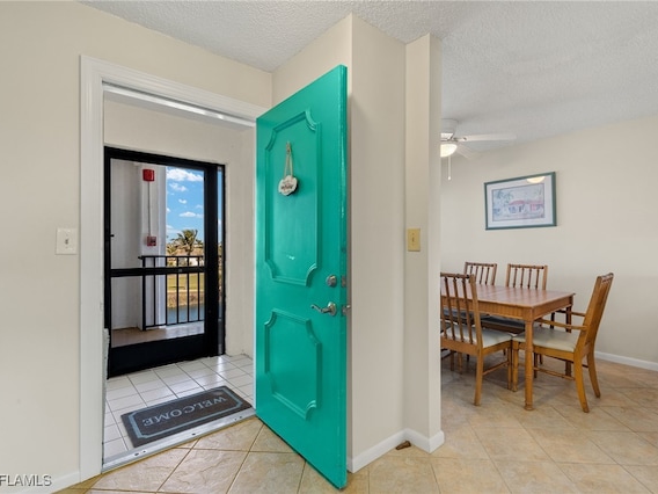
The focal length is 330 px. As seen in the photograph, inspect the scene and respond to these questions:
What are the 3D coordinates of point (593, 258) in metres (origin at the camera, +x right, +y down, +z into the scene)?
(2.75, 0.11, 3.36)

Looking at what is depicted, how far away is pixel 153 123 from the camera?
3.09 meters

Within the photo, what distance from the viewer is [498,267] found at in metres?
4.06

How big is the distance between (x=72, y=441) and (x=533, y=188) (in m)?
4.44

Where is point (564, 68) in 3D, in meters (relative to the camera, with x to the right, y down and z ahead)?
(1.60, -1.21, 2.21)

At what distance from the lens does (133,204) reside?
3.25m

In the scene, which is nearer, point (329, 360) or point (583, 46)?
point (329, 360)

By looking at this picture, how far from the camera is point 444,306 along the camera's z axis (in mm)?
2681

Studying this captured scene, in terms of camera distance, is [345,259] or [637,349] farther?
[637,349]

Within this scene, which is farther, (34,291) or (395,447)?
(395,447)

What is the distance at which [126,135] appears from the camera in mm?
2959

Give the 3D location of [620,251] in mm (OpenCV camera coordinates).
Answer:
(2885, 41, 3191)

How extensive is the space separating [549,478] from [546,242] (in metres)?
2.73

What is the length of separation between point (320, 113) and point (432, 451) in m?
1.93

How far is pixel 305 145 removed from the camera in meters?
1.79

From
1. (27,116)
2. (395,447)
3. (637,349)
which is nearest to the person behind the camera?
(27,116)

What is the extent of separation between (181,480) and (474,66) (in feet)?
9.75

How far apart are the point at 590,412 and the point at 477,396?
75 cm

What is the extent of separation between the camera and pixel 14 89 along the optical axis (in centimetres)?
153

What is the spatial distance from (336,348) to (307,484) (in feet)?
2.27

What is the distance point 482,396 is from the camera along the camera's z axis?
8.45 feet

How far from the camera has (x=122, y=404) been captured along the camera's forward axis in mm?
2512

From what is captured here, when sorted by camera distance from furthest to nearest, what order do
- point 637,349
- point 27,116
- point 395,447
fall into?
point 637,349 → point 395,447 → point 27,116
